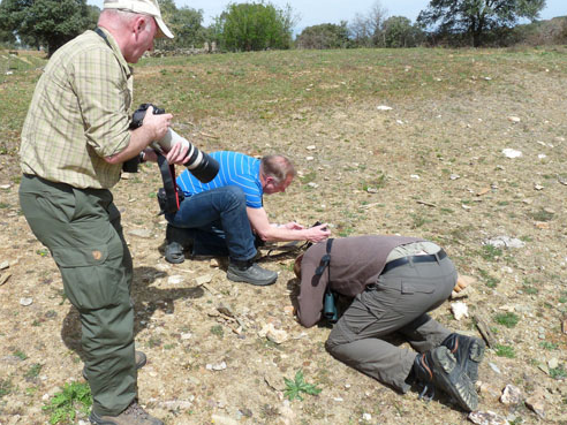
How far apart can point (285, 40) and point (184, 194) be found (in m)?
38.8

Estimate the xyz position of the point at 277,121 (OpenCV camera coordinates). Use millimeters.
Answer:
(-119, -1635, 7915)

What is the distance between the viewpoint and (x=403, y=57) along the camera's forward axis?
13.4m

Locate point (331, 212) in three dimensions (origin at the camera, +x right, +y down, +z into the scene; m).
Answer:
(0.53, 0.00, 4.95)

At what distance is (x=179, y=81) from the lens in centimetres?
1007

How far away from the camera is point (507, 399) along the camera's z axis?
266 centimetres

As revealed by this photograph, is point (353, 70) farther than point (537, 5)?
No

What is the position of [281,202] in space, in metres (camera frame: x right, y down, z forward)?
(-0.02, -0.12, 5.24)

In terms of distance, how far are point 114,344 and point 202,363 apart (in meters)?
0.85

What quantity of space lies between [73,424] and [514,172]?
601 centimetres

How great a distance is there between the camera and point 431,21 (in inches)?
1154

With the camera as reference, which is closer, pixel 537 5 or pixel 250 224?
pixel 250 224

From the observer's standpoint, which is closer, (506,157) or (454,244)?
(454,244)

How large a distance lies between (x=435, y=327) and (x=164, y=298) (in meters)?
1.98

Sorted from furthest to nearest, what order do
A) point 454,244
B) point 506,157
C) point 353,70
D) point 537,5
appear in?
point 537,5, point 353,70, point 506,157, point 454,244

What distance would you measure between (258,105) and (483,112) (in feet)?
13.9

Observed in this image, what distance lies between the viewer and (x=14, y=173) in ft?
17.9

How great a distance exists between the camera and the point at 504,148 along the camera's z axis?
22.9ft

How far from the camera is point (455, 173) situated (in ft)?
20.2

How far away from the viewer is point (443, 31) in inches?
1150

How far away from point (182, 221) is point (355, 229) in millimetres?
1811

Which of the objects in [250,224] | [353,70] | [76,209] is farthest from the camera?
[353,70]

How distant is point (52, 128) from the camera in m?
1.82
